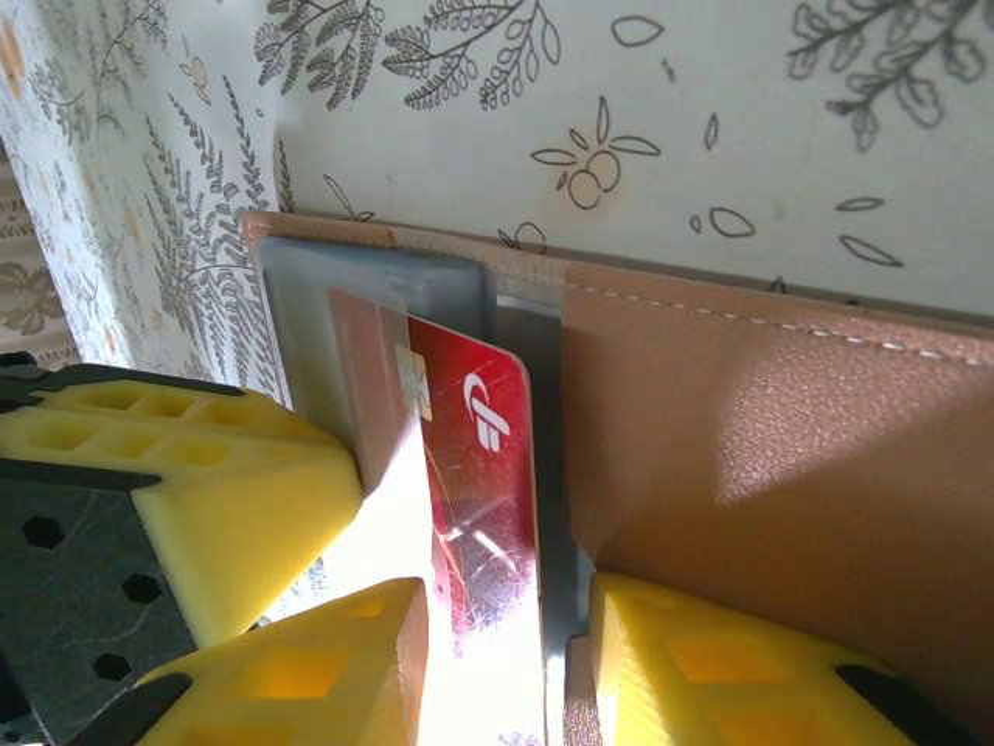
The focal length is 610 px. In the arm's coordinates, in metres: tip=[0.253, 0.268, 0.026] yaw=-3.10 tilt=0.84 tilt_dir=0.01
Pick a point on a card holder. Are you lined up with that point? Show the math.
Card holder: pixel (777, 451)
Going straight down, the gripper lands at: (524, 592)
Gap right in the picture ≈ 0.030 m
Gap up in the picture ≈ 0.035 m
Picture right, in the arm's axes = (cos(yaw), sin(yaw)) = (cos(-3.10), sin(-3.10)) = (-0.999, -0.042)
Picture up, in the arm's axes = (-sin(yaw), cos(yaw)) = (0.042, -0.999)
Move = gap right × picture right + gap up × picture up = 0.030 × (-0.999, -0.042) + 0.035 × (0.042, -0.999) = (-0.029, -0.036) m
New position = tip + move = (0.253, 0.268) + (-0.029, -0.036) = (0.224, 0.232) m
Distance to move = √((-0.029)² + (-0.036)²) = 0.046 m
Lined up (within 0.02 m)? 0.046 ≥ 0.02, so no
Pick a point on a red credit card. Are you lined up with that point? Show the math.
Red credit card: pixel (483, 468)
Going straight down, the gripper lands at: (524, 592)
Gap right in the picture ≈ -0.007 m
Gap up in the picture ≈ 0.020 m
Picture right, in the arm's axes = (cos(yaw), sin(yaw)) = (cos(-3.10), sin(-3.10)) = (-0.999, -0.042)
Picture up, in the arm's axes = (-sin(yaw), cos(yaw)) = (0.042, -0.999)
Move = gap right × picture right + gap up × picture up = -0.007 × (-0.999, -0.042) + 0.020 × (0.042, -0.999) = (0.008, -0.020) m
New position = tip + move = (0.253, 0.268) + (0.008, -0.020) = (0.261, 0.248) m
Distance to move = √(0.008² + (-0.020)²) = 0.022 m
Lined up (within 0.02 m)? 0.022 ≥ 0.02, so no
